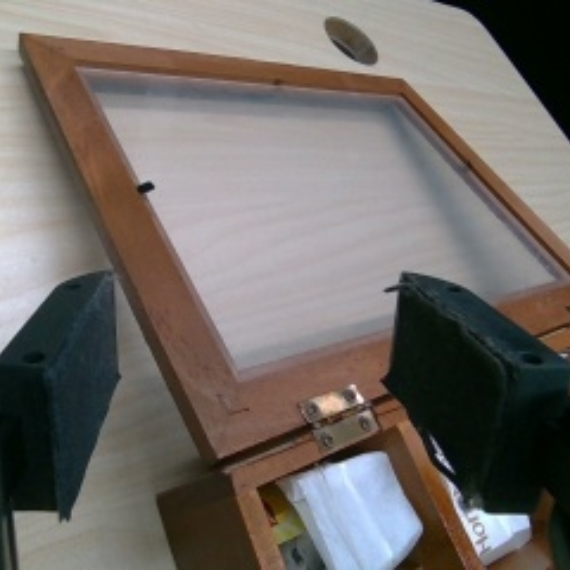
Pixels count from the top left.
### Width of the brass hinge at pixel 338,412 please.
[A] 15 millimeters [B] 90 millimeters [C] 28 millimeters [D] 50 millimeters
[A] 15 millimeters

